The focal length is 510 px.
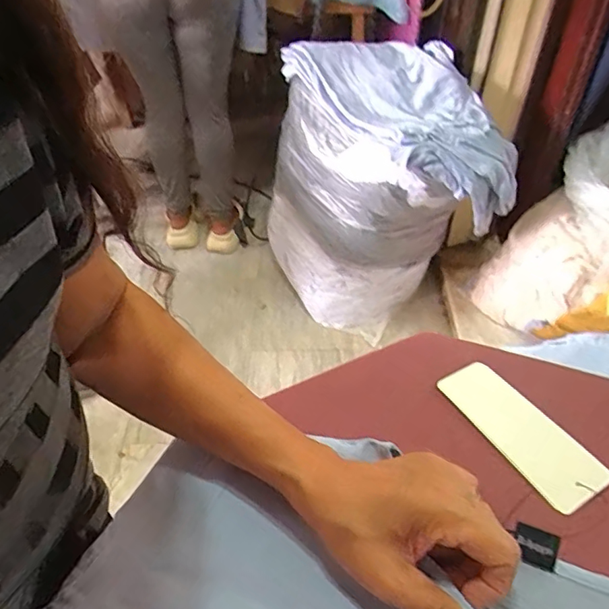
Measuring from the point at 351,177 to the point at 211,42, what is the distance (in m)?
0.542

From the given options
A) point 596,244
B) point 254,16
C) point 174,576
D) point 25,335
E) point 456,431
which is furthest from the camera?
point 254,16

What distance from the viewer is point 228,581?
30.5 cm

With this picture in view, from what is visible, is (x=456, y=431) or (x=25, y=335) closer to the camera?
(x=25, y=335)

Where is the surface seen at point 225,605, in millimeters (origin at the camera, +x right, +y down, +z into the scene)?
(-46, 176, 297)

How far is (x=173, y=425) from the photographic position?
36.0 centimetres

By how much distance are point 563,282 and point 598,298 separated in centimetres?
8.9

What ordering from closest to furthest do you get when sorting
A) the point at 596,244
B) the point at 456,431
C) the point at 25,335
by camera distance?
the point at 25,335, the point at 456,431, the point at 596,244

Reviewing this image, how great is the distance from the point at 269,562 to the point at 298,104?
1.201 metres

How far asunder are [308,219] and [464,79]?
52.7cm

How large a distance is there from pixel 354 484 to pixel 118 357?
179 mm

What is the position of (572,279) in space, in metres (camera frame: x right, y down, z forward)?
(0.644, -0.059, 1.220)

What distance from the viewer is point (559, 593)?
291mm

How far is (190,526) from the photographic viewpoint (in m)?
0.335

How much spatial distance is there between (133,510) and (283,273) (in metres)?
1.331

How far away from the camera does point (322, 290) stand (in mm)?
1498

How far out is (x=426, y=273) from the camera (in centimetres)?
156.2

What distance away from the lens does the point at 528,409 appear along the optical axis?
0.375m

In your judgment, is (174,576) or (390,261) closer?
(174,576)

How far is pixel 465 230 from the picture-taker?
1.568m

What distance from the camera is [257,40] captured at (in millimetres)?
1484

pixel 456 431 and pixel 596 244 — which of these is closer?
pixel 456 431

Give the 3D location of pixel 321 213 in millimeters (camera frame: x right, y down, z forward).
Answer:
(47, -246, 1383)
